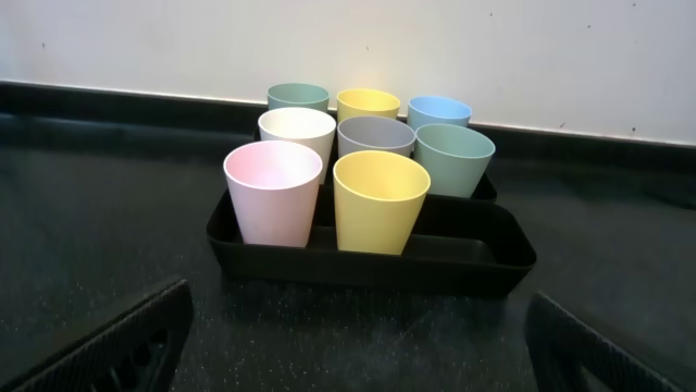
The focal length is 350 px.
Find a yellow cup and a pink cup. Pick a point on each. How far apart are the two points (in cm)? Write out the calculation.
Yellow cup: at (381, 180), depth ≈ 31.6 cm
Pink cup: at (272, 168), depth ≈ 31.4 cm
Offset in the image plane ≈ 9.7 cm
Depth offset = 31.6 - 31.4 = 0.2 cm
Total distance = √(offset in the image plane² + depth offset²) = √(9.7² + 0.2²) = 9.7 cm
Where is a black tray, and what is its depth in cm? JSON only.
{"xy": [450, 245], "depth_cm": 34.7}
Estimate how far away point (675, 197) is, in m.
0.46
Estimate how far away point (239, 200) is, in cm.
26.8
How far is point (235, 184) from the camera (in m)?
0.26
